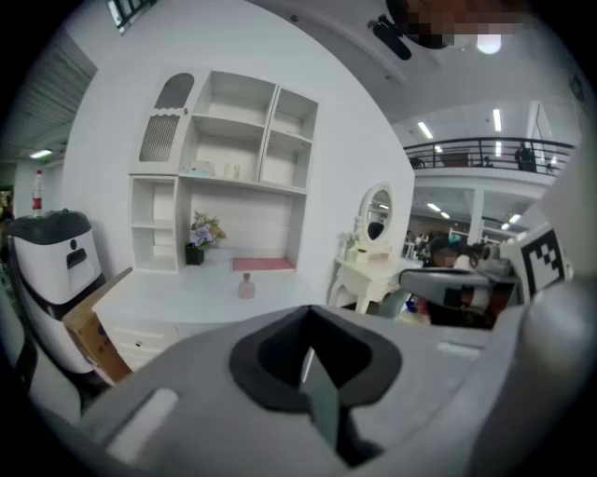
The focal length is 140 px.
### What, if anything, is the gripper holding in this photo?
The gripper doesn't appear to be holding anything.

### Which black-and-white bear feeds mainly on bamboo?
The giant panda feeds mainly on bamboo.

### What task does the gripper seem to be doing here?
It seems to be approaching the white desk, perhaps to pick up or move something on it, though the exact task isn't clear.

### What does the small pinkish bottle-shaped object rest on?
It rests on the white desk surface.

### What's the straight distance from the flower pot at pixel [196, 252] over to the pink mat at pixel [264, 265]? Use a full sentence.
A string stretched from the flower pot at pixel [196, 252] to the pink mat at pixel [264, 265] would measure 0.44 meters.

### what is distance of the flower pot at pixel [196, 252] to the camera
Use a full sentence.
The flower pot at pixel [196, 252] appears at a camera distance of 0.74 meters.

### How far off is the pink mat at pixel [264, 265] from whoever took this picture? Use a full sentence.
The distance from the camera to the pink mat at pixel [264, 265] is 0.91 meters.

